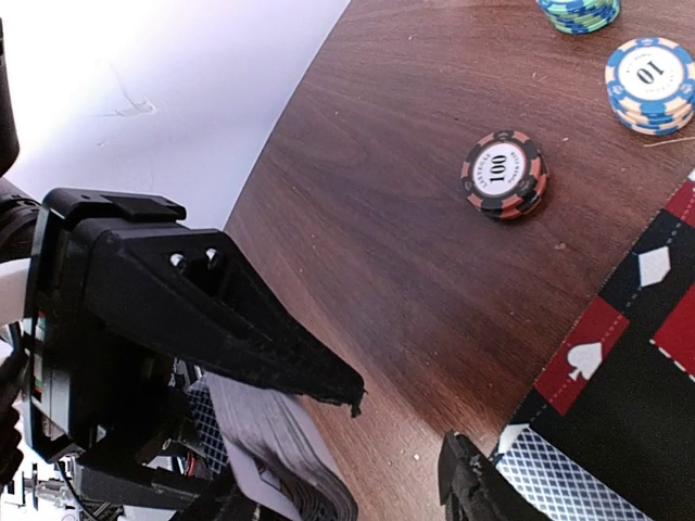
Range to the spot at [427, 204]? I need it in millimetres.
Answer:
192 mm.
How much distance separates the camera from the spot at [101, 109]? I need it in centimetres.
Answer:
33.2 cm.
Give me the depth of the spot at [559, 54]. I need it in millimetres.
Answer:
148 mm.
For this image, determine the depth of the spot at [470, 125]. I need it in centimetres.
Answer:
18.3 cm.
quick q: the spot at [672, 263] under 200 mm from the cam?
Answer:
Yep.
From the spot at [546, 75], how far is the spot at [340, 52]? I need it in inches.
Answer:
8.7 in.
